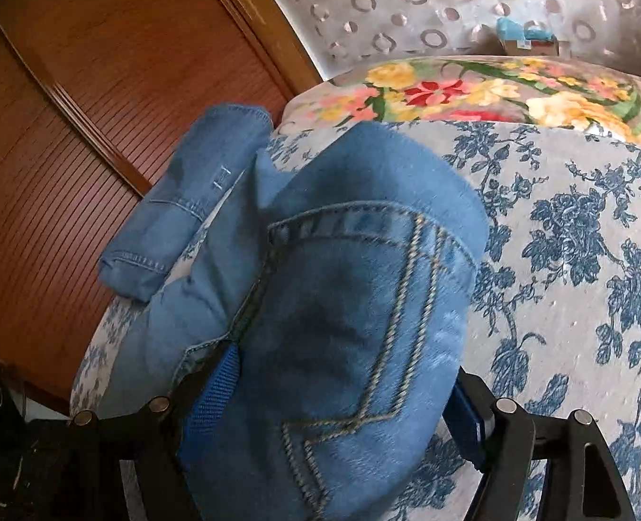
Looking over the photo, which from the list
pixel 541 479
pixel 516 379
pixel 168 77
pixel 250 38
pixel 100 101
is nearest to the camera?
pixel 541 479

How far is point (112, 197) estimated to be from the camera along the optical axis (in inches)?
26.43

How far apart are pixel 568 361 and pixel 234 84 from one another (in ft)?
3.806

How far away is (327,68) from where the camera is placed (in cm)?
194.5

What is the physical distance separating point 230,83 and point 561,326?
44.66 inches

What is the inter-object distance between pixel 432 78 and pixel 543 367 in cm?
106.6

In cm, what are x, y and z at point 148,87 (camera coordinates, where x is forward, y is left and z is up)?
(69.0, 51.7, 52.4)

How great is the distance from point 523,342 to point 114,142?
932 mm

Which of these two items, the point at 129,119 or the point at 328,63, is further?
the point at 328,63

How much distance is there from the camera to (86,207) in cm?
61.4

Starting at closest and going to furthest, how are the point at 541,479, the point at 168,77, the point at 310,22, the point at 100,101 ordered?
the point at 541,479, the point at 100,101, the point at 168,77, the point at 310,22

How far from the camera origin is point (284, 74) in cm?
108.6

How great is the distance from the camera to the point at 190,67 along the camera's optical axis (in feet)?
2.563

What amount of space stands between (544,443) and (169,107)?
102.8 cm

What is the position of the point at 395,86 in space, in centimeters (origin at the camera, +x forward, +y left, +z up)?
(92.9, -26.2, 62.3)

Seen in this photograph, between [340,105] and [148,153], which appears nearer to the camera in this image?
[148,153]

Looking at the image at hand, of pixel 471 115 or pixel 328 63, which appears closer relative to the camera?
pixel 471 115

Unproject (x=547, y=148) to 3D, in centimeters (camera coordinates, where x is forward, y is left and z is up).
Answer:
(20.2, -20.3, 10.5)

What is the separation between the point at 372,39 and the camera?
1.579 meters

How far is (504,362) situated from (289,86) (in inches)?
50.55

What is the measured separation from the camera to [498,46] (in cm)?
118.5

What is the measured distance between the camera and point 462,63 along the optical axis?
2.867 feet

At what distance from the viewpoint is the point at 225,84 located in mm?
902
